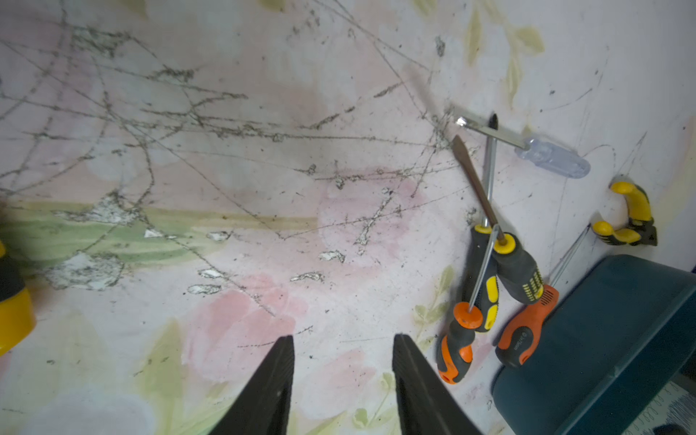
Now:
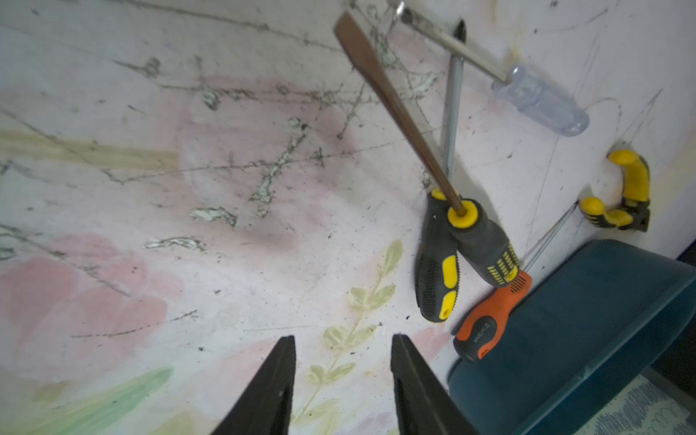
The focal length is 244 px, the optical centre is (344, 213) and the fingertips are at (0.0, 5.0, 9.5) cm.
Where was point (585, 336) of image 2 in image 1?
[611, 340]
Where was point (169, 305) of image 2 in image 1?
[296, 322]
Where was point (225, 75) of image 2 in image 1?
[349, 168]
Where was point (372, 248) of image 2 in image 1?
[431, 272]
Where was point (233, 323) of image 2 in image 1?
[334, 336]
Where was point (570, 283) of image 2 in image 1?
[592, 295]
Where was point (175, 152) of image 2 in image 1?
[316, 217]
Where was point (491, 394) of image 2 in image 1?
[534, 395]
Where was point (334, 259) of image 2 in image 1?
[404, 283]
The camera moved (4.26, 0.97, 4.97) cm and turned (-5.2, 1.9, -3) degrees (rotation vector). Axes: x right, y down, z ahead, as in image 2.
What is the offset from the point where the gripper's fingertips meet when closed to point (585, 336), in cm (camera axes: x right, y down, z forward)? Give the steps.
Match in image 1: (611, 340)
Lens distortion: small, but non-square pixels can throw off triangulation
Depth by eye ≈ 19.1 cm
Right of the camera ≈ 18.9 cm
Down from the camera ≈ 9.1 cm
Offset = (right, down, depth) - fingertips = (18.9, 9.1, 19.1) - (0.0, 5.0, 9.5) = (18.9, 4.1, 9.6) cm
Between the fingers? no
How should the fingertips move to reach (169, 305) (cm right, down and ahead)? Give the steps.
Match in image 1: (296, 322)
Lens distortion: small
Corrected for the turn = (296, 322) rotated by (5.2, -1.9, 3) degrees = (284, 294)
Disparity in x = 284 - 169 = 115 px
Pixels from centre = 284 - 344 = -60 px
Depth = (focal length · move right - pixels from centre · move ahead) / disparity = (244 · 4.26 - (-60) · 4.97) / 115 = (1039.44 - (-298.2)) / 115 = 1337.64 / 115 = 11.6 cm
Right of the camera ≈ -8.3 cm
Down from the camera ≈ 4.2 cm
Offset = (right, down, depth) - fingertips = (-8.3, 4.2, 11.6) - (0.0, 5.0, 9.5) = (-8.3, -0.8, 2.1) cm
Between the fingers? no
